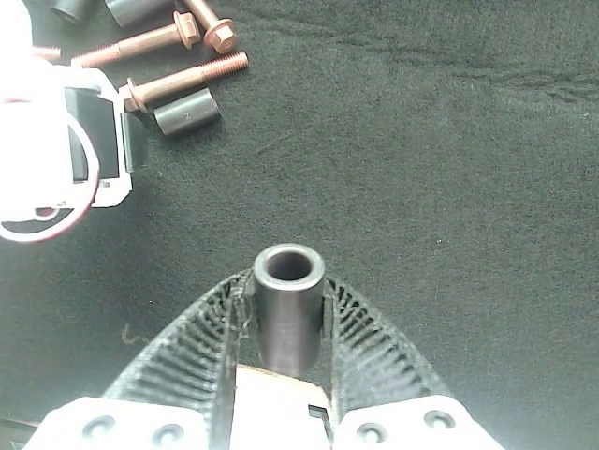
the surface at (310, 222) depth from viewpoint - 10.3 inches
the surface at (78, 432) depth from viewpoint - 2.8 inches
the surface at (475, 46) depth from viewpoint - 10.6 inches
the held sleeve at (287, 324) depth from viewpoint - 4.7 inches
the surface at (414, 206) depth from viewpoint - 10.5 inches
the surface at (242, 223) depth from viewpoint - 10.2 inches
the surface at (491, 146) camera distance - 10.6 inches
straight-line distance the held sleeve at (287, 324) to the surface at (414, 206) - 6.7 inches
